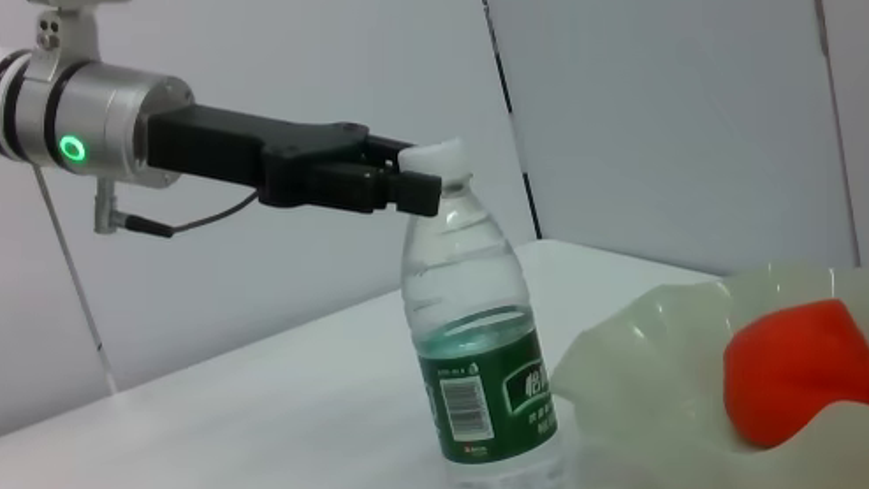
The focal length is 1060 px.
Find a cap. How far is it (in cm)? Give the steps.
Pixel: (442, 160)
Edges: (407, 170), (466, 159)
Apparent size = sqrt((466 - 407)^2 + (170 - 159)^2) = 60 px
Real size ≈ 2.8 cm
Distance = focal length * real size / apparent size = 1060 * 2.8 / 60 = 49.5 cm
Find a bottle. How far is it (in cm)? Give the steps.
Pixel: (465, 292)
Edges: (418, 351), (533, 325)
Apparent size = sqrt((533 - 418)^2 + (351 - 325)^2) = 118 px
Real size ≈ 5.6 cm
Distance = focal length * real size / apparent size = 1060 * 5.6 / 118 = 50.3 cm
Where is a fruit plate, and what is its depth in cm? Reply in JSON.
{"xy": [641, 375], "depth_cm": 58.9}
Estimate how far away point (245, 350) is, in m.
0.889
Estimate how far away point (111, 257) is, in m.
0.869
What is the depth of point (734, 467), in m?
0.452
